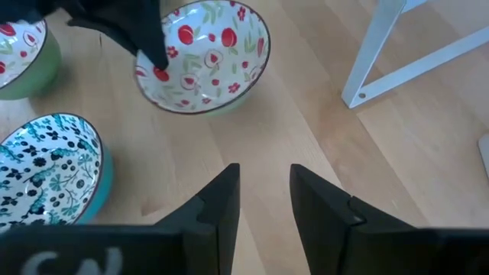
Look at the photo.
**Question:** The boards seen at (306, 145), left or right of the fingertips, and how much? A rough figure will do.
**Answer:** Right: 5 cm

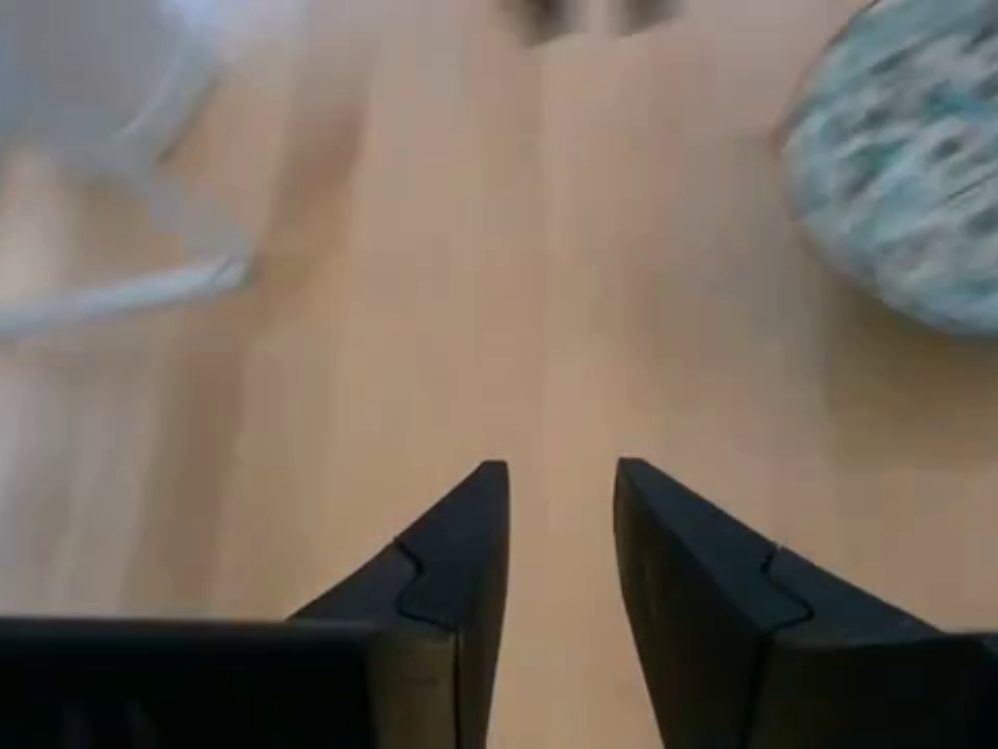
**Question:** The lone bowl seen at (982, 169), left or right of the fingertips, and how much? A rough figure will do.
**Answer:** Right: 15 cm

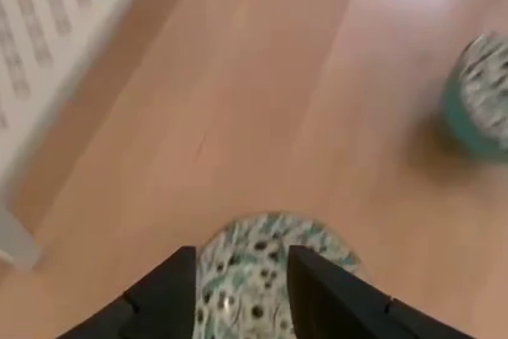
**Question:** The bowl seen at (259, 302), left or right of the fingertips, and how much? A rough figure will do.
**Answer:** Right: 3 cm

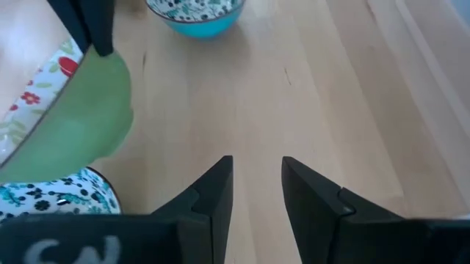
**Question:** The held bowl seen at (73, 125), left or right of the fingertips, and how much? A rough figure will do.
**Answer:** Left: 9 cm

